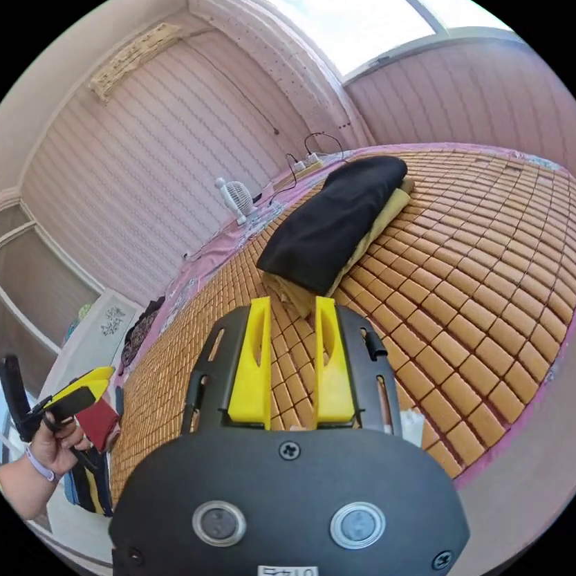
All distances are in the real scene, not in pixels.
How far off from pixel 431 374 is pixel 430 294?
0.12 meters

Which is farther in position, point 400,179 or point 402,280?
point 400,179

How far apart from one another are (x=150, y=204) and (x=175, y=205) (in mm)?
297

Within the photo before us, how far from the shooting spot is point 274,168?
1971 millimetres

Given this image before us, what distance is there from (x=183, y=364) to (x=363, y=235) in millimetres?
713

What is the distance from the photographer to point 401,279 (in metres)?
0.29

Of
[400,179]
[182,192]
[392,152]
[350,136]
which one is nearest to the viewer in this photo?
[400,179]

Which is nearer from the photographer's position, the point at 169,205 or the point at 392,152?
the point at 392,152

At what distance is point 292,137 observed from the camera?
6.001ft

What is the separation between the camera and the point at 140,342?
1362mm

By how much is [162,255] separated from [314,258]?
2.38 metres

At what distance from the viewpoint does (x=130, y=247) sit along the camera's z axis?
1875mm

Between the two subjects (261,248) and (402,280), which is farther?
(261,248)

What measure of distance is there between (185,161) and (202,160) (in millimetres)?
179

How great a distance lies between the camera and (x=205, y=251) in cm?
170.5

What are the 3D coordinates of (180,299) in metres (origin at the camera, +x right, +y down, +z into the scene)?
(-0.776, 0.073, 1.280)

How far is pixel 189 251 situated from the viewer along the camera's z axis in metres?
2.19

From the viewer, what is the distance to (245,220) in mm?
1363

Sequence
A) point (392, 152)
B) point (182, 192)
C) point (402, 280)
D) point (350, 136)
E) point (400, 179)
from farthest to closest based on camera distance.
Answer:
point (182, 192) → point (350, 136) → point (392, 152) → point (400, 179) → point (402, 280)

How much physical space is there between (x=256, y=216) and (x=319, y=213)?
3.162 ft

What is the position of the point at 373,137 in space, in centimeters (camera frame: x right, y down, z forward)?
(76.4, -136.4, 135.2)

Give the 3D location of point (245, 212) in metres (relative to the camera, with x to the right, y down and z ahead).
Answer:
(-0.324, -0.571, 1.391)

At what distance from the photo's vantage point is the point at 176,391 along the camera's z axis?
547 mm
